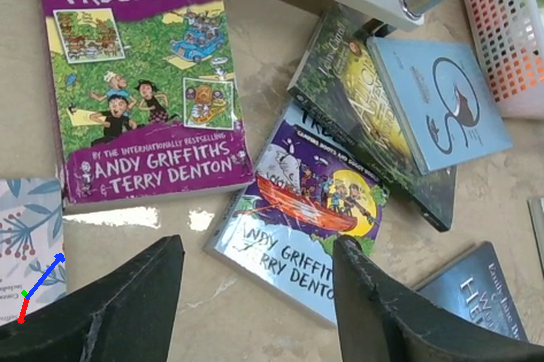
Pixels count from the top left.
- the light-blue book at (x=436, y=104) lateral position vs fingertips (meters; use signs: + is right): 0.177
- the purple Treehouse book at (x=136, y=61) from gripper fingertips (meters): 0.219
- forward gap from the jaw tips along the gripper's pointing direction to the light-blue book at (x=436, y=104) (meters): 0.299
